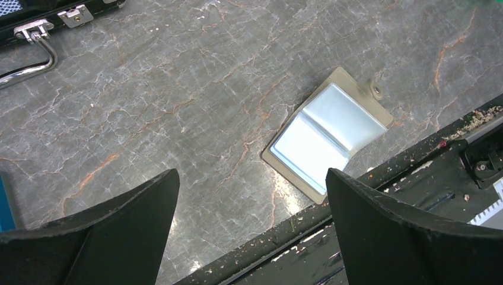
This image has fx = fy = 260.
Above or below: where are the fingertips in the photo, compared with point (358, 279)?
above
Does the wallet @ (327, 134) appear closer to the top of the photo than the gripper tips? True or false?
true
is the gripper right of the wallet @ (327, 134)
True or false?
false
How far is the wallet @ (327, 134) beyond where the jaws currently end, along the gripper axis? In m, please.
0.147 metres
